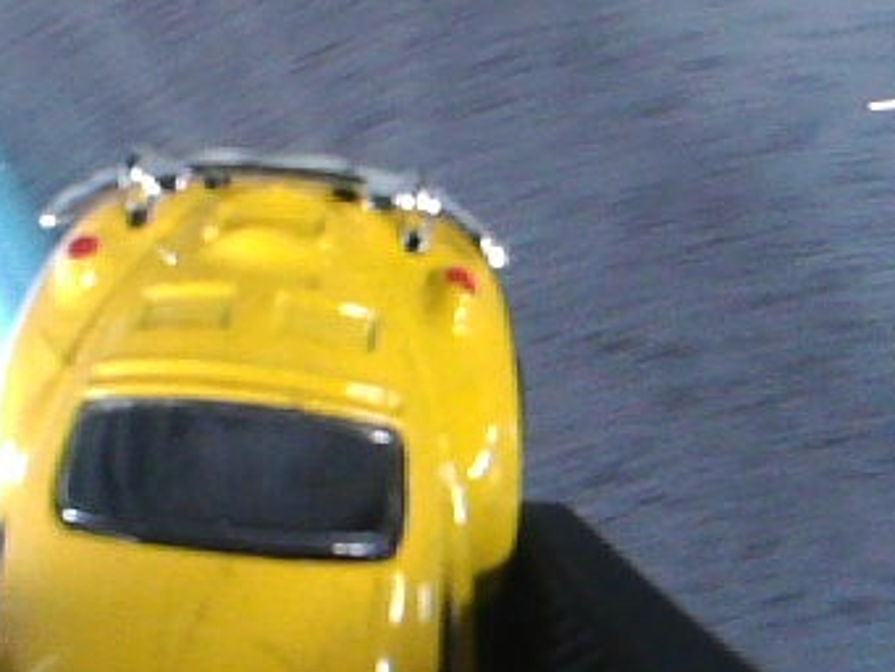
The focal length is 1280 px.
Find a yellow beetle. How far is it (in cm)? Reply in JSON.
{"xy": [263, 418], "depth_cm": 10.2}
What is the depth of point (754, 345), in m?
0.301
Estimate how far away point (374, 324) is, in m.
0.110
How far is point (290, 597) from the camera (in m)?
0.097
